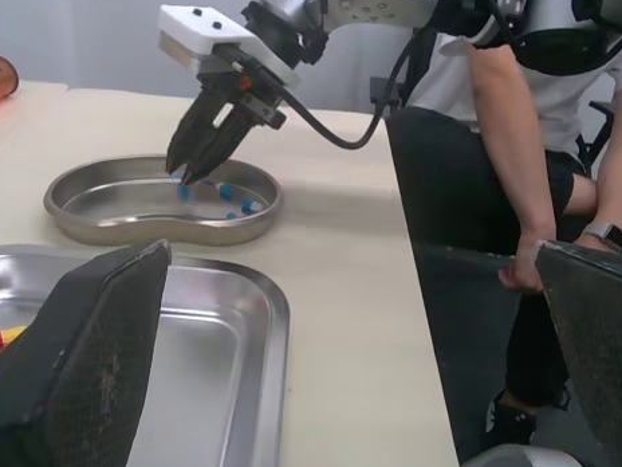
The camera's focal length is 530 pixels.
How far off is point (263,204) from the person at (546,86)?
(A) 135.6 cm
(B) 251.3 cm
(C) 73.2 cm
(C) 73.2 cm
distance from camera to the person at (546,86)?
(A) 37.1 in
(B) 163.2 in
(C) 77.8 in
(A) 37.1 in
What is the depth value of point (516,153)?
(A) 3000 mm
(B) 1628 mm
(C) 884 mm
(C) 884 mm
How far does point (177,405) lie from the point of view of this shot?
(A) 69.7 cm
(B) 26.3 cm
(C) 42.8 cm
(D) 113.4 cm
(B) 26.3 cm
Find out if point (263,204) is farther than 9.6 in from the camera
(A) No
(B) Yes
(B) Yes
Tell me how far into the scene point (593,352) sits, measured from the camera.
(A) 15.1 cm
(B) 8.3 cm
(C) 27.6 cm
(B) 8.3 cm
